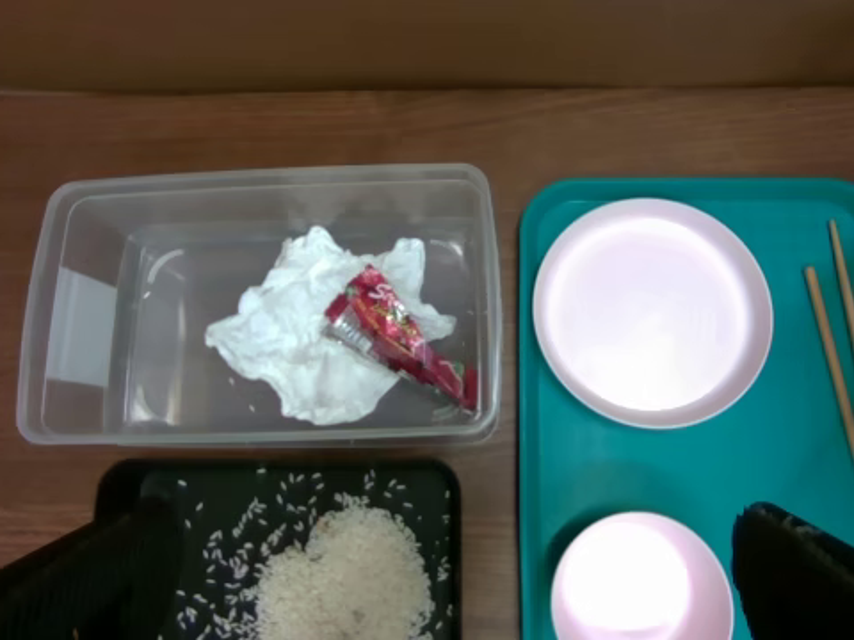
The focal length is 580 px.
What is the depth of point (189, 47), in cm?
48.6
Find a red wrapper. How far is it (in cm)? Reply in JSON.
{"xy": [374, 326], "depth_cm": 42.8}
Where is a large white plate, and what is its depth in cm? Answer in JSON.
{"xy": [650, 290], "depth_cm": 47.7}
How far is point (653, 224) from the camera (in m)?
0.485
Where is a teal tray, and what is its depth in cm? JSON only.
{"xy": [604, 468], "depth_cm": 44.9}
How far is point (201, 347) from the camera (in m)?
0.483
